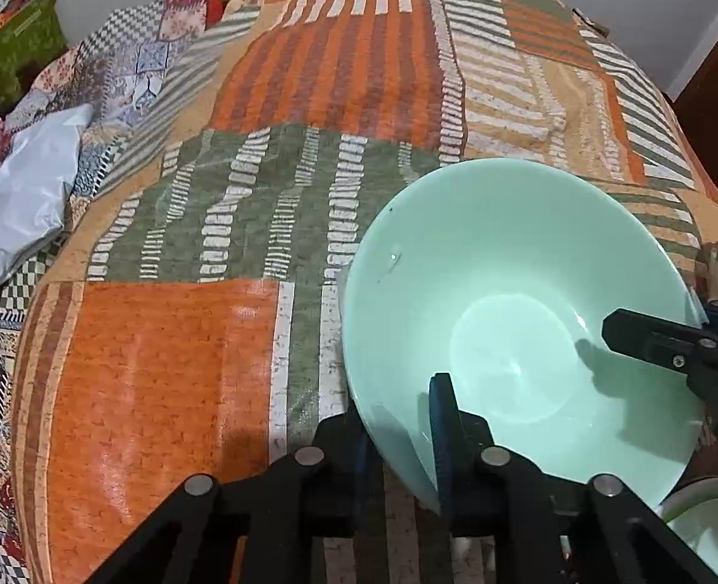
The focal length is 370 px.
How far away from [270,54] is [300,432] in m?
0.283

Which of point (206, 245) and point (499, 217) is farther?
point (206, 245)

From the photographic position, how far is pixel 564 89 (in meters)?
0.284

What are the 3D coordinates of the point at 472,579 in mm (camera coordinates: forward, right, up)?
(102, 38, -109)

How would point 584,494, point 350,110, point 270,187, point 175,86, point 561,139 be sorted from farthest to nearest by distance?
1. point 175,86
2. point 561,139
3. point 350,110
4. point 270,187
5. point 584,494

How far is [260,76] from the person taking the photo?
24.0 centimetres

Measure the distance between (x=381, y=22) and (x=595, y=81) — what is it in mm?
238

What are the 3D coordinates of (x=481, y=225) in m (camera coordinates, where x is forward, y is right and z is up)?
(0.147, 0.051, 0.028)

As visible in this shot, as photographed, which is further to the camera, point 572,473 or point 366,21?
point 366,21

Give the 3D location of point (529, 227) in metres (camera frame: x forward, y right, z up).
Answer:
(0.150, 0.075, 0.029)

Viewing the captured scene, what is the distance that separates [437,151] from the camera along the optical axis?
0.234 metres

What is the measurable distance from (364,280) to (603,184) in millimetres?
228

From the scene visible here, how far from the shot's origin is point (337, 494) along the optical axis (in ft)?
0.233

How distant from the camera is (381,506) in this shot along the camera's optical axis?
0.121 meters

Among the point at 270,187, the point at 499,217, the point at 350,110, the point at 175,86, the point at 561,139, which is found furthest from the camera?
the point at 175,86

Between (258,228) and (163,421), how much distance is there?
101 mm

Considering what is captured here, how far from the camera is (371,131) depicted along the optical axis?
22.8 cm

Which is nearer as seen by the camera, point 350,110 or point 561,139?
point 350,110

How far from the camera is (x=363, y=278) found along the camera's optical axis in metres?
0.115

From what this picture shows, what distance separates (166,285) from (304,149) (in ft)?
0.375

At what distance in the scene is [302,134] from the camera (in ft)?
0.710

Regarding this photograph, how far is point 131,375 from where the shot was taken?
14.0cm

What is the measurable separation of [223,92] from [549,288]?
260 millimetres
